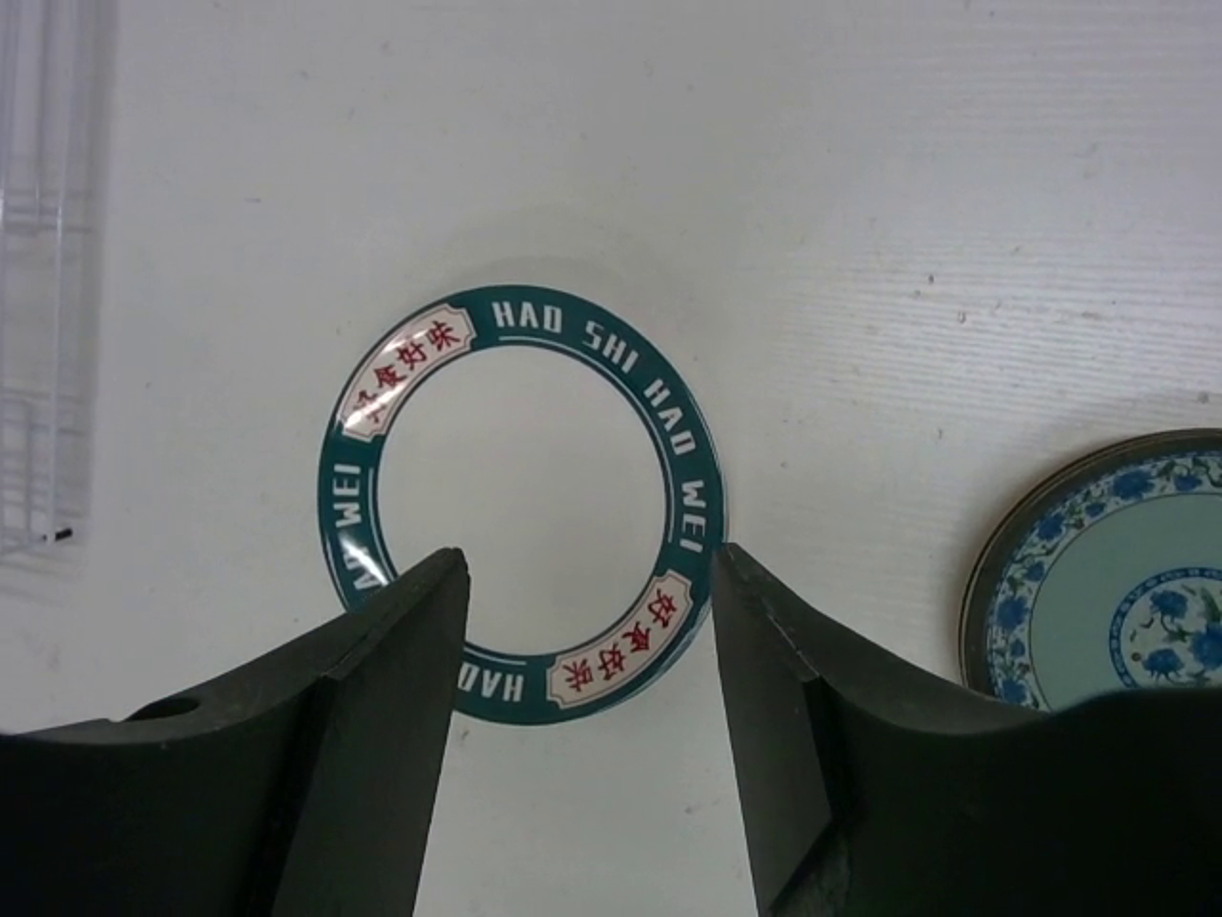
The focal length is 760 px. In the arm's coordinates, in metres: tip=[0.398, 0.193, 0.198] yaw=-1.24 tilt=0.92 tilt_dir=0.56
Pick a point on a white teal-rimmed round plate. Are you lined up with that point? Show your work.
White teal-rimmed round plate: pixel (1093, 597)
Going straight down, the gripper lands at: (708, 517)
Error right in the picture: about 0.134 m
Error up in the picture: about -0.028 m
Picture right, in the arm's axes = (cos(yaw), sin(yaw)) = (cos(-1.24), sin(-1.24)) = (0.325, -0.946)
Picture up, in the arm's axes = (-sin(yaw), cos(yaw)) = (0.946, 0.325)
Move = error right * picture right + error up * picture up = 0.134 * (0.325, -0.946) + (-0.028) * (0.946, 0.325) = (0.017, -0.136) m
Goal = tip + move = (0.398, 0.193) + (0.017, -0.136) = (0.415, 0.057) m
Distance to move = sqrt(0.017^2 + (-0.136)^2) = 0.137 m
Lined up (within 0.02 m)? 0.137 >= 0.02, so no
